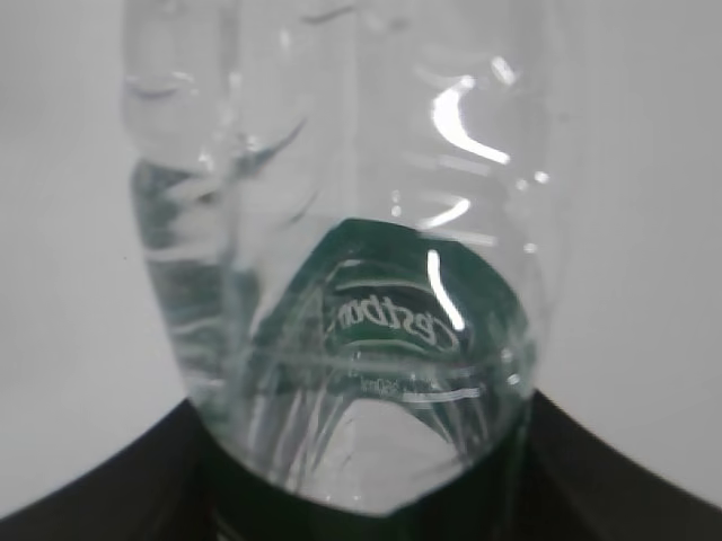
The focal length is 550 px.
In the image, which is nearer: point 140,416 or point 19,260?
point 19,260

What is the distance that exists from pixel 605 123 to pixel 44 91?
0.858 ft

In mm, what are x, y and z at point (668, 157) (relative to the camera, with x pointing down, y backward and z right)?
(-47, -286, 156)

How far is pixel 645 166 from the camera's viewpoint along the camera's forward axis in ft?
0.941

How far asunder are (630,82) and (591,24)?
0.039 metres

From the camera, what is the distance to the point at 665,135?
28.7 cm

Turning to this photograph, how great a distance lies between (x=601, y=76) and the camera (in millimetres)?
294

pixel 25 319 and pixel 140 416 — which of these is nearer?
pixel 25 319

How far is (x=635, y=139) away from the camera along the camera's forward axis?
0.288 m

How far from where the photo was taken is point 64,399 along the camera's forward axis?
247mm

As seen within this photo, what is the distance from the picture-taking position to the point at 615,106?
29.1 centimetres

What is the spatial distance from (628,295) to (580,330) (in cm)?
3.0

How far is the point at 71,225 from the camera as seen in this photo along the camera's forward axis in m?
0.241

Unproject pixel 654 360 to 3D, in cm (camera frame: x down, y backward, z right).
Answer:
(5.5, -28.0, 14.6)

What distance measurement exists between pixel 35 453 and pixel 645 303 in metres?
0.289

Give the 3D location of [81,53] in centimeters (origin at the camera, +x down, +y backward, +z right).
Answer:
(-8.3, -23.5, -11.9)

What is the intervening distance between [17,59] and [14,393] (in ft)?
0.413

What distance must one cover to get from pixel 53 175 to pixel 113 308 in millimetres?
78

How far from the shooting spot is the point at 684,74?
0.948ft

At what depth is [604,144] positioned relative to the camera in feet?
0.957
